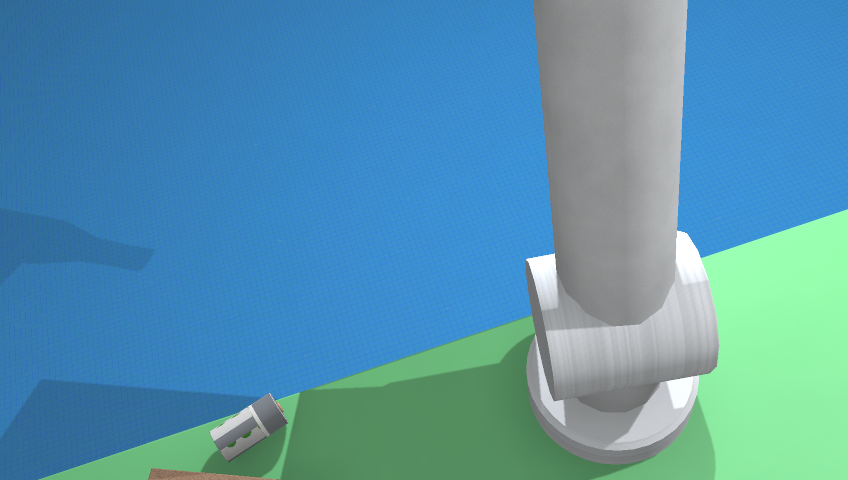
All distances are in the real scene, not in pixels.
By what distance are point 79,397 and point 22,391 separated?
0.341 ft

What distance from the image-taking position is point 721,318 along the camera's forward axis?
638 millimetres

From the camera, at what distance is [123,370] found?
1.42 meters

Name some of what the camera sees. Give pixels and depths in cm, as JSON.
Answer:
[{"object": "battery", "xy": [248, 427], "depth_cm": 61.5}]

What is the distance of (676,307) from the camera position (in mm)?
487

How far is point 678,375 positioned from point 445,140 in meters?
1.12

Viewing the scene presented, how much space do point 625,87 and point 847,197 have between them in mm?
1196

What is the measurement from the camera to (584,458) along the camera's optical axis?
589mm

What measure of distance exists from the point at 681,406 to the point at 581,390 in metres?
0.10

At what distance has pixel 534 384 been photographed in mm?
592

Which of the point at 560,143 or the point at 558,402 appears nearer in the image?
the point at 560,143

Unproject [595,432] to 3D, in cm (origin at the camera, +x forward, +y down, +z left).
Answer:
(56.8, 12.6, -11.2)

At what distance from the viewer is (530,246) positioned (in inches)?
56.95

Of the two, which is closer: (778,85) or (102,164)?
(778,85)

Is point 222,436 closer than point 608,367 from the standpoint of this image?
No

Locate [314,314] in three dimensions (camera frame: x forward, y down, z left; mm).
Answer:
(1431, 123, 180)

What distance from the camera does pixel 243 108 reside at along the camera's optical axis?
5.622 ft

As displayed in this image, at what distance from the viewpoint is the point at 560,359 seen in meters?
0.49
